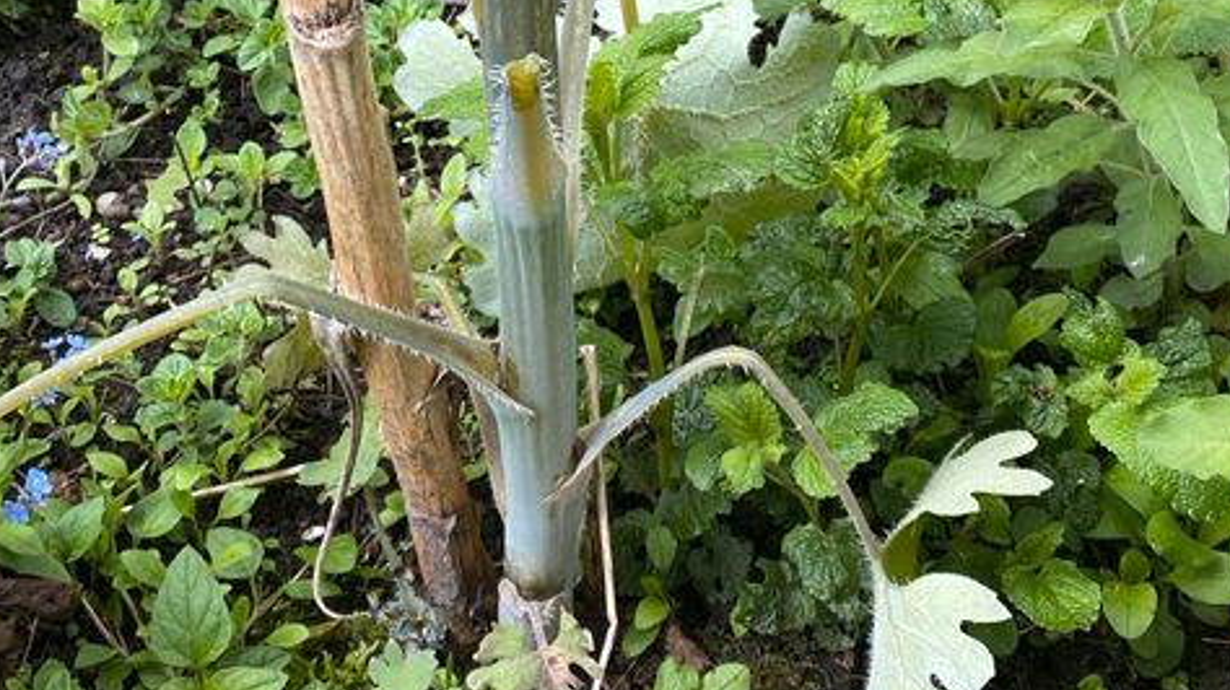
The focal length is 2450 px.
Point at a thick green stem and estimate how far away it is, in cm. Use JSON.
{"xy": [535, 335], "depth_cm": 57.0}
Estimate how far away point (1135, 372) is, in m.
0.602
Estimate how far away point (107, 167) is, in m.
0.816
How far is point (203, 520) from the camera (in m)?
0.710
